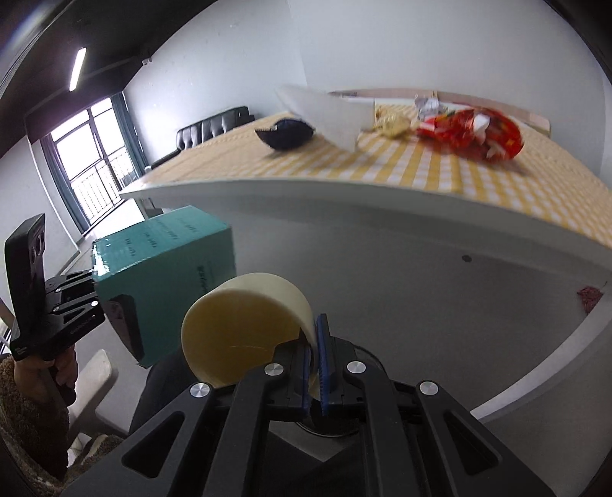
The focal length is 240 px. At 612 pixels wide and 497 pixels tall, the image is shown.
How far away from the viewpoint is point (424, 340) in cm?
81.8

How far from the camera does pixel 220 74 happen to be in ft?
6.670

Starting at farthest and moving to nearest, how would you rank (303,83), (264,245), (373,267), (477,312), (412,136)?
(303,83), (264,245), (373,267), (477,312), (412,136)

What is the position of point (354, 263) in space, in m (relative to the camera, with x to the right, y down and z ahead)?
(0.232, 0.001, 1.196)

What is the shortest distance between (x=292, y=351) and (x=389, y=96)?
6.210ft

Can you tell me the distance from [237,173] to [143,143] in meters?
5.442

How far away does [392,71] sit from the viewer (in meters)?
1.235

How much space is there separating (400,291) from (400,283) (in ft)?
0.169

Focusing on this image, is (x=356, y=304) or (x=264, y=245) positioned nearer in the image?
(x=356, y=304)

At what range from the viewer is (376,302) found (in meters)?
1.004

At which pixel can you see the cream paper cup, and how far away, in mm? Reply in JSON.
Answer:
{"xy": [245, 329], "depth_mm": 106}

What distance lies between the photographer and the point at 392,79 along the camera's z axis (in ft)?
4.205

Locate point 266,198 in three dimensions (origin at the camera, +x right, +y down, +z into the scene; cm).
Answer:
(-4.7, -7.2, 25.2)

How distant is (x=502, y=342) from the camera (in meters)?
0.698

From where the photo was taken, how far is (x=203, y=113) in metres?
2.565

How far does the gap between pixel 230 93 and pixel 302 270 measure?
249.0cm

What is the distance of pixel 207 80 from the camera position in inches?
84.62

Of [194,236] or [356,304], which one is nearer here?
[194,236]
